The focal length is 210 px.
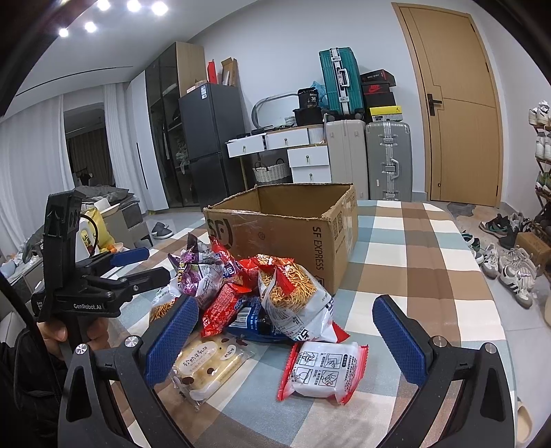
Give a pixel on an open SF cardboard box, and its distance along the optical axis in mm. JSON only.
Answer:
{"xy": [286, 227], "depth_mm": 229}

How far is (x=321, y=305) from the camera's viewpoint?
17.5 centimetres

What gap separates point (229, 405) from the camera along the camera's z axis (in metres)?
0.137

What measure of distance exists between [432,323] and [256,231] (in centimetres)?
23.2

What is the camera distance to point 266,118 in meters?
2.097

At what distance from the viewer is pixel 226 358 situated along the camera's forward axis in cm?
16.9

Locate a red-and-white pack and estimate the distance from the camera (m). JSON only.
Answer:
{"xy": [323, 372], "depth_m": 0.137}

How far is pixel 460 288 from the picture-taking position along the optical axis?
202mm

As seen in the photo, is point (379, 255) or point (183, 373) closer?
point (183, 373)

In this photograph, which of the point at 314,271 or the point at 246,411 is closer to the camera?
the point at 246,411

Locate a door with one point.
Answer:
(458, 113)

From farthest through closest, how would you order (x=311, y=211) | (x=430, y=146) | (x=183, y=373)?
(x=430, y=146)
(x=311, y=211)
(x=183, y=373)

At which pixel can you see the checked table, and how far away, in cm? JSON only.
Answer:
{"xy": [413, 261], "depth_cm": 27.8}

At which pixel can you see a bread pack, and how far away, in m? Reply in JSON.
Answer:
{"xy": [207, 362], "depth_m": 0.165}

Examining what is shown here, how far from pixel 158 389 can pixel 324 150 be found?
5.694 feet

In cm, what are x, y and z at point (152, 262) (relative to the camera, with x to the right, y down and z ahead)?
(-30.4, 5.3, 41.3)

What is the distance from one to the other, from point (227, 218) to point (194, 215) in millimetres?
2456

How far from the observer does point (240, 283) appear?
218 millimetres

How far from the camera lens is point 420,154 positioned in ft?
5.343

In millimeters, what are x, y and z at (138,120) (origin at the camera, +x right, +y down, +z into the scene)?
(-2267, -1823, 2297)

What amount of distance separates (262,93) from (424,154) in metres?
1.833

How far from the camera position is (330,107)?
1441mm
